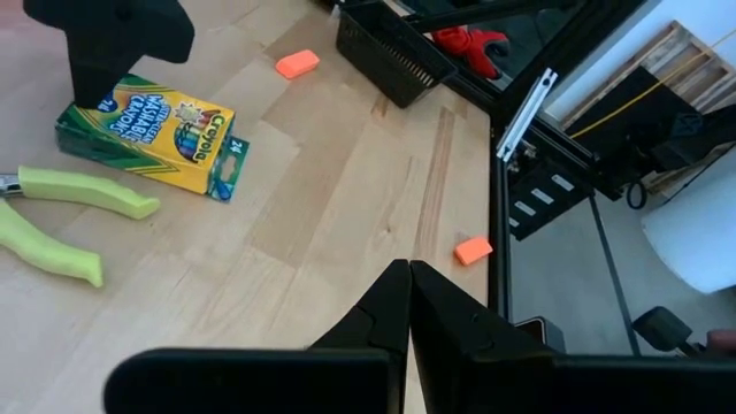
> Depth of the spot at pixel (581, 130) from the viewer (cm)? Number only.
312.0
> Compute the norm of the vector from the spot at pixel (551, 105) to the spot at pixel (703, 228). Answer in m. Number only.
1.470
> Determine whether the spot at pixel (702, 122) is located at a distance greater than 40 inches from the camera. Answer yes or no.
no
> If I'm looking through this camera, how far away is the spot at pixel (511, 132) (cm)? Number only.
56.2
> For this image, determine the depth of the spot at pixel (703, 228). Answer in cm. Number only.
264.6
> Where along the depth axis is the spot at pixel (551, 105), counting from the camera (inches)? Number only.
129.5
